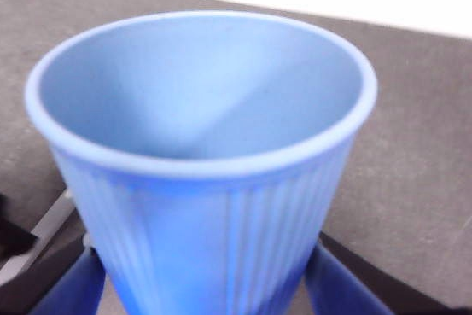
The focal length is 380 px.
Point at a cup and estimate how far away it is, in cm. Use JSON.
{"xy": [199, 188], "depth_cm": 6.1}
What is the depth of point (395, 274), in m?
0.363
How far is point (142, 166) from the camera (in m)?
0.061
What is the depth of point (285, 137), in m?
0.120
